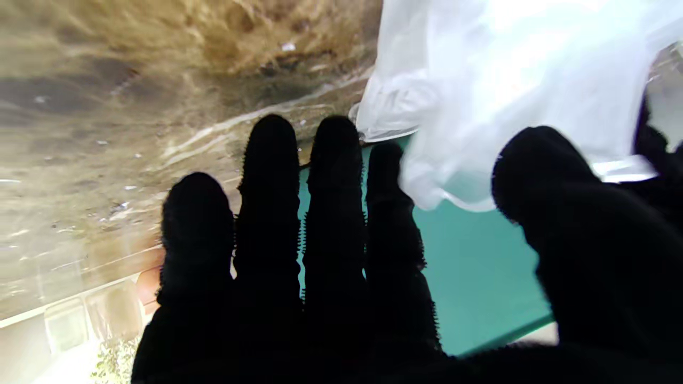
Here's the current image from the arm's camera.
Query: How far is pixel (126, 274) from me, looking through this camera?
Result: It's 0.442 metres away.
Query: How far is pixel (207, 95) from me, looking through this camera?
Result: It's 0.095 metres away.
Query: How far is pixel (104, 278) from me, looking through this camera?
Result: It's 0.408 metres away.
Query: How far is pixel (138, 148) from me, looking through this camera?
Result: It's 0.109 metres away.
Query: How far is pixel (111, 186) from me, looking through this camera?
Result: It's 0.131 metres away.
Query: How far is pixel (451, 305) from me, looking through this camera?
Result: It's 0.181 metres away.
